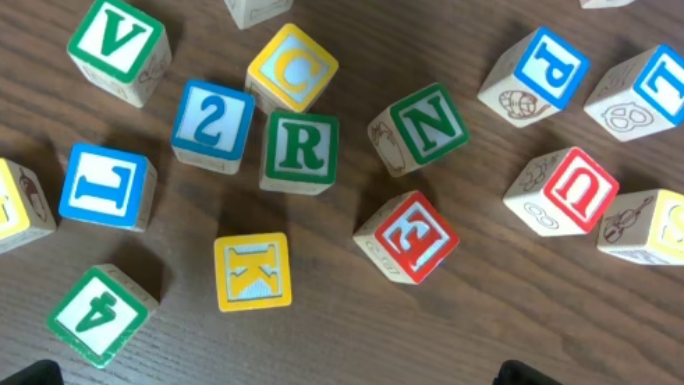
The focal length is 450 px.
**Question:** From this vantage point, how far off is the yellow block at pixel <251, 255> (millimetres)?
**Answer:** 185 mm.

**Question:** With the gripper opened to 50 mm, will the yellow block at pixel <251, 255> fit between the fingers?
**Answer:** Yes.

